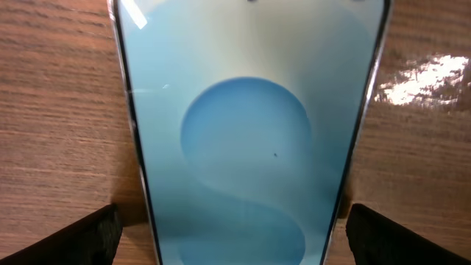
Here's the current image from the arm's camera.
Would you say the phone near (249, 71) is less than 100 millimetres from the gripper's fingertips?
yes

